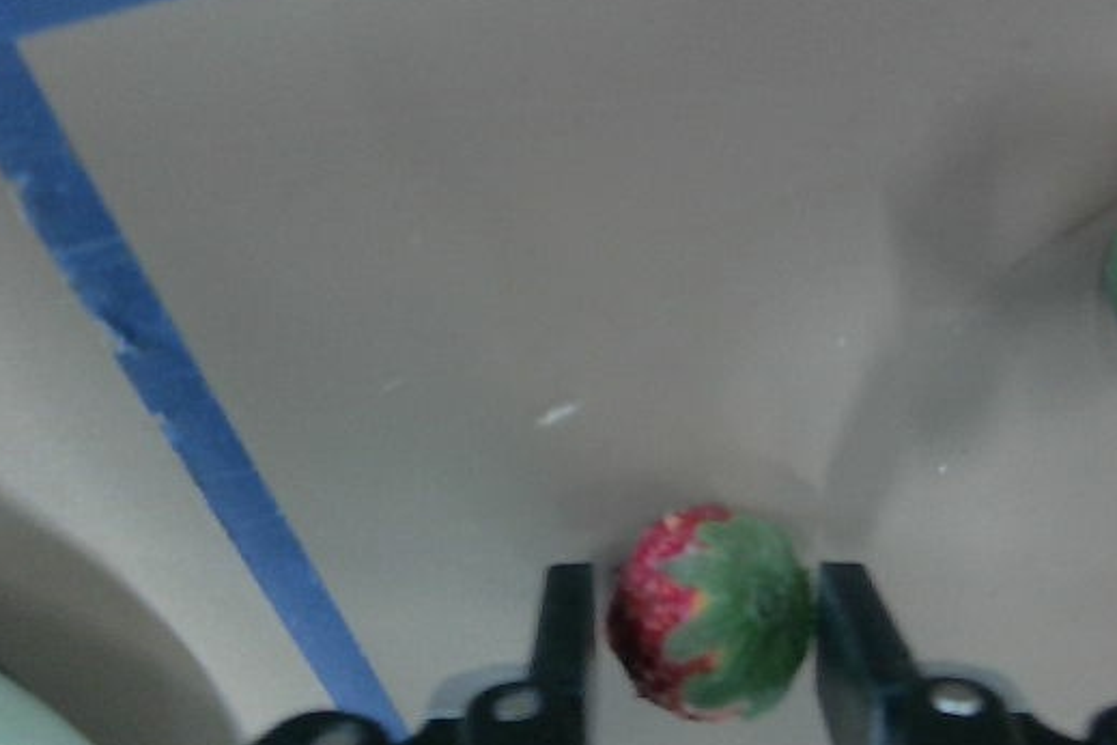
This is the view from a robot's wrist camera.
Estimate the strawberry at [709, 623]'s real width, not how big it looks in the image. -> approx. 29 millimeters
